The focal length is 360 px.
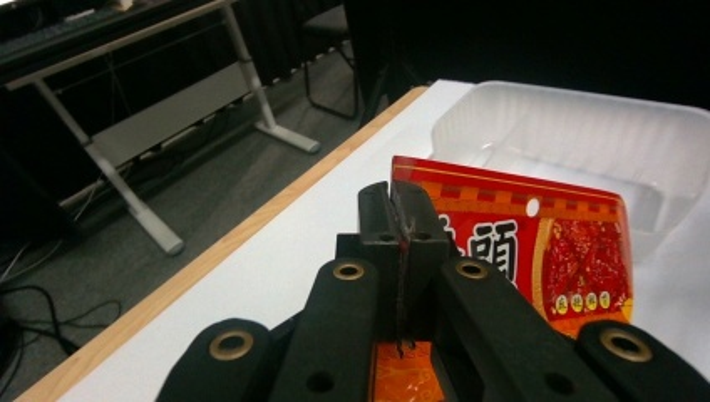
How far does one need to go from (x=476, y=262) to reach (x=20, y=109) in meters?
2.063

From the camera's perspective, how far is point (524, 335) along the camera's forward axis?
0.182 ft

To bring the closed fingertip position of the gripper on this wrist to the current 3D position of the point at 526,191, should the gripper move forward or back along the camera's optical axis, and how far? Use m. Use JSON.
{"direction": "forward", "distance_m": 0.027}

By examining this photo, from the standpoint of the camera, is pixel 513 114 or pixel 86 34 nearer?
pixel 513 114

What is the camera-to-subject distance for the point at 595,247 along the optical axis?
6.64 inches

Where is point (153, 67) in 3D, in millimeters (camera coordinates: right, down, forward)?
(-911, -603, 1628)

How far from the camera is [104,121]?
5.209ft

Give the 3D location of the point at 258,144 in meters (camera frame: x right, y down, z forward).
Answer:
(-0.513, -0.301, 1.933)

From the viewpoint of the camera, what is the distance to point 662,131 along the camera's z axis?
0.362m

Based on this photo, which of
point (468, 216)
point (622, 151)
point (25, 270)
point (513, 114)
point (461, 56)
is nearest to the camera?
point (468, 216)

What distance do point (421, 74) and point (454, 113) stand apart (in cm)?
104.1

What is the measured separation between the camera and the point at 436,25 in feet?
3.847

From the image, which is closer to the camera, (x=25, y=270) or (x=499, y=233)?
(x=499, y=233)

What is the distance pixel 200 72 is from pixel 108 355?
1.671m

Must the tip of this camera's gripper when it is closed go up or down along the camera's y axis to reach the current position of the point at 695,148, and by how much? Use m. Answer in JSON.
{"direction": "up", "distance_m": 0.058}

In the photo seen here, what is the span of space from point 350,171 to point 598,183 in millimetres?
308

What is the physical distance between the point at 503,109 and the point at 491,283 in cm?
44.4

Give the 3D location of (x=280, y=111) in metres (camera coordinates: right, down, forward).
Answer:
(-0.446, -0.539, 2.172)

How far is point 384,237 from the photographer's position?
83 millimetres

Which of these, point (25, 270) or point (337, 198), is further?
point (25, 270)

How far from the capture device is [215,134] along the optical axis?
83.02 inches

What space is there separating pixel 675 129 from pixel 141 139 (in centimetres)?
171.6

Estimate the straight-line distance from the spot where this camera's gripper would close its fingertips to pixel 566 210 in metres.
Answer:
0.095

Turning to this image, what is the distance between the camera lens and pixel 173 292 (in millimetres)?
437

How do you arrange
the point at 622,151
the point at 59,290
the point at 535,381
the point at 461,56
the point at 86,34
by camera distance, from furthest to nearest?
1. the point at 59,290
2. the point at 461,56
3. the point at 86,34
4. the point at 622,151
5. the point at 535,381

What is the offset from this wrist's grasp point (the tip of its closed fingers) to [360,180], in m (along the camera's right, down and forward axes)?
(-0.002, -0.037, 0.393)

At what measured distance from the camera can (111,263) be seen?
1.451 m
